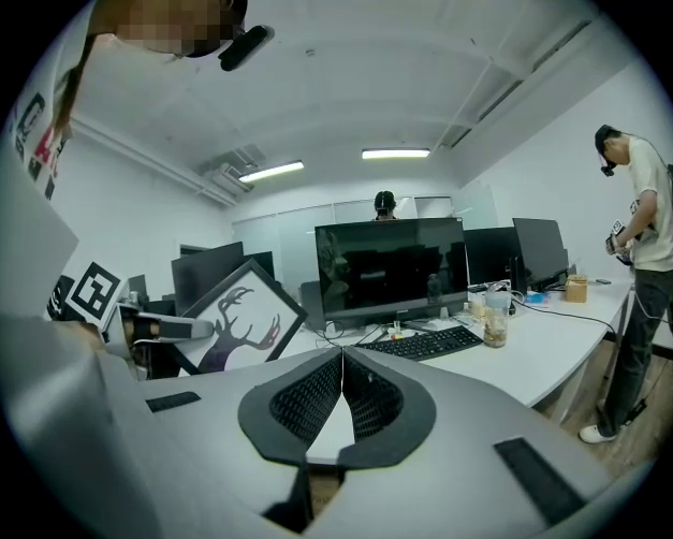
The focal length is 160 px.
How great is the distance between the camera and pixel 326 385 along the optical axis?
0.278 feet

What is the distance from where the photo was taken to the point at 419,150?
224.8cm

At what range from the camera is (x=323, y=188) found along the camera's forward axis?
3247mm

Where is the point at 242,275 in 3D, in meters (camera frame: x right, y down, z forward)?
(-0.161, 0.010, 0.256)

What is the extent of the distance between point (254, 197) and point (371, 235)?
380.5cm

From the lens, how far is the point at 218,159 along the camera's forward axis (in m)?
2.486

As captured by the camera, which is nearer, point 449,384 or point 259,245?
point 449,384

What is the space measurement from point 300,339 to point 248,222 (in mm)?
3588

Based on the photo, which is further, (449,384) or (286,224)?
(286,224)

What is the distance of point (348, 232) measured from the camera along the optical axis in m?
0.591

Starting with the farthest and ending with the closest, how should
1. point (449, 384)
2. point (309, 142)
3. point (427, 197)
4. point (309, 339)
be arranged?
point (427, 197) → point (309, 142) → point (309, 339) → point (449, 384)

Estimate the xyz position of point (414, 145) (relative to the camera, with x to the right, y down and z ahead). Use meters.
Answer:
(1.746, -2.803, 2.907)

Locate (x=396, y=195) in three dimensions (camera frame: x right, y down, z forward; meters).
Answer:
(1.256, -1.550, 3.117)

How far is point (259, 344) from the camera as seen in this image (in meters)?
0.237

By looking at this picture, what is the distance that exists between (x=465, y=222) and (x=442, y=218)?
3320 mm

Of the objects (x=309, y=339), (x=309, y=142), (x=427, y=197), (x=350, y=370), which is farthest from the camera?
(x=427, y=197)

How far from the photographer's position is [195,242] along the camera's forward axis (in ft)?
8.887

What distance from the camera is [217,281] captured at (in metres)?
0.679

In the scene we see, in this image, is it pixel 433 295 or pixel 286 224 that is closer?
pixel 433 295

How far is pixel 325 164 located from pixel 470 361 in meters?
3.893

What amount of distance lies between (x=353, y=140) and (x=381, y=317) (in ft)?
11.905

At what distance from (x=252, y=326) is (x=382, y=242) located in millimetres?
503

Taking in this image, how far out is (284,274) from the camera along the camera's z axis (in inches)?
131.80
